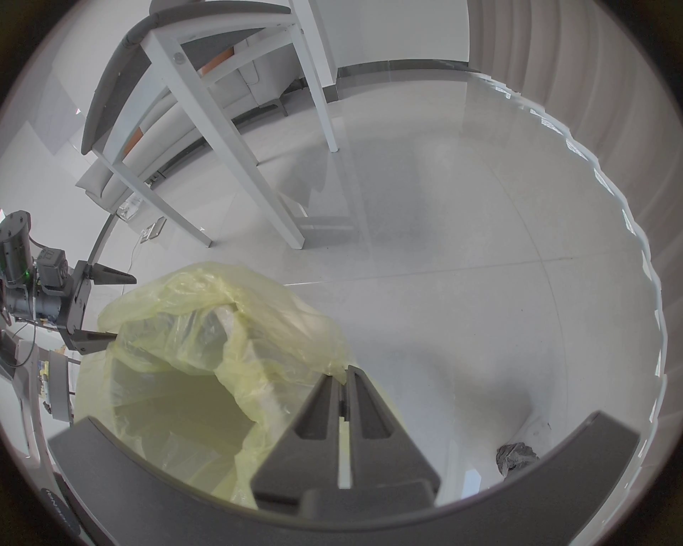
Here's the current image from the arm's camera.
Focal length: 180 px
Question: Compute the depth of the spot at pixel x=237, y=191 in camera coordinates. Give it in millimeters.
Answer: About 597 mm.

Question: Hey, which is nearer the camera, the spot at pixel x=465, y=385 or the spot at pixel x=180, y=202?
Answer: The spot at pixel x=465, y=385.

Question: Could you check if the spot at pixel x=474, y=247 is closer to the camera than 600 mm?
Answer: Yes.

Question: Tell me which of the spot at pixel x=401, y=240 and the spot at pixel x=260, y=195 sits nearer to the lens.
Answer: The spot at pixel x=260, y=195.

